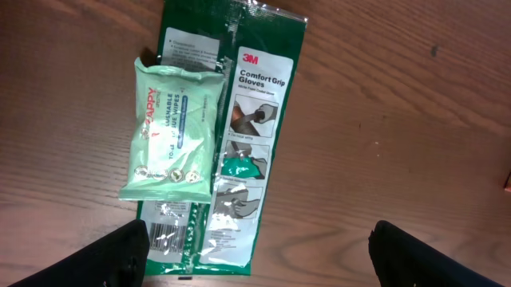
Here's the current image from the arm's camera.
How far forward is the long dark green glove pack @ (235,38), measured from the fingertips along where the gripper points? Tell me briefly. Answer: It's 19.9 cm.
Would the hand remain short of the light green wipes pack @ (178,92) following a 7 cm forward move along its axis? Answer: yes
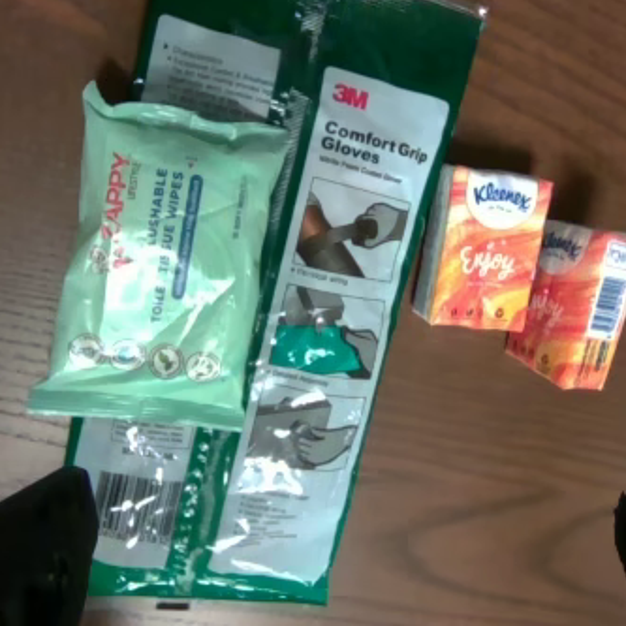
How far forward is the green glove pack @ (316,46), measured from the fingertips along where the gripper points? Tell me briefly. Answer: It's 20.3 cm.
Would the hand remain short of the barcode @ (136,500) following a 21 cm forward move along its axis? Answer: no
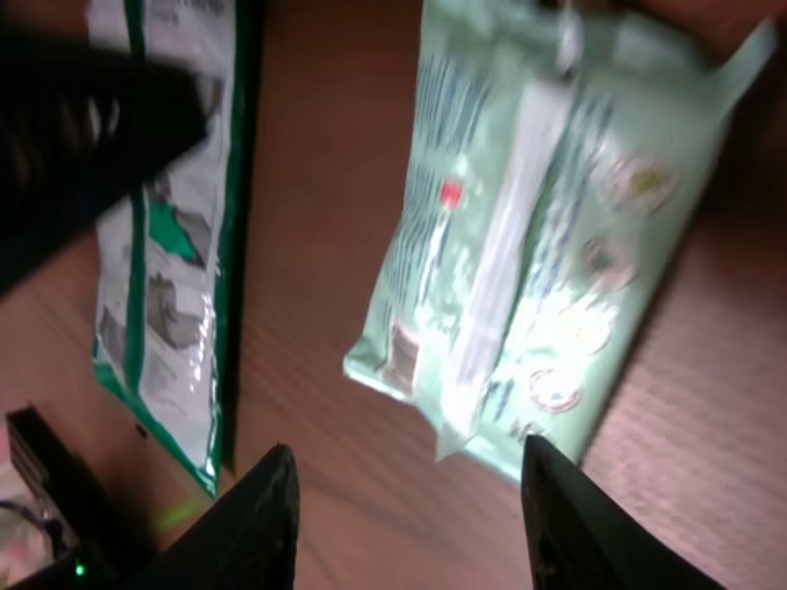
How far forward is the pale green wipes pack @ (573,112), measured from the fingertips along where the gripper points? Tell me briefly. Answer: It's 5.1 cm.
